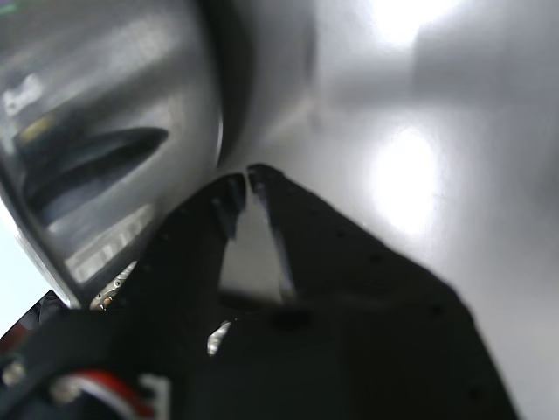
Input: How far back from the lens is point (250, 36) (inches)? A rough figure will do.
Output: 5 in
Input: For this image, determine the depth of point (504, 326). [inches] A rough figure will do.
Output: 5 in
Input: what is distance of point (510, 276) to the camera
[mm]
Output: 120 mm
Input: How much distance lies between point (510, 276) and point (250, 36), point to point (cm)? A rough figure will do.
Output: 13 cm
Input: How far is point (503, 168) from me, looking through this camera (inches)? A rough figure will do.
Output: 4 in
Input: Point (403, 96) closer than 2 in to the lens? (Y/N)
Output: N
